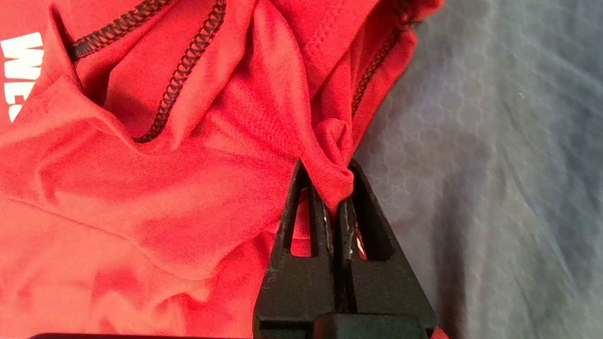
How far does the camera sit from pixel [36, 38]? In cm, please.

~13.6 cm.

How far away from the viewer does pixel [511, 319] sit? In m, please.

~0.132 m.

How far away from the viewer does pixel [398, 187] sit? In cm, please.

~13.5 cm.

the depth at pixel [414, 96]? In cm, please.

~12.6 cm.

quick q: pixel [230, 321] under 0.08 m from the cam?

No.

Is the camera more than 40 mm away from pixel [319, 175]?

Yes.

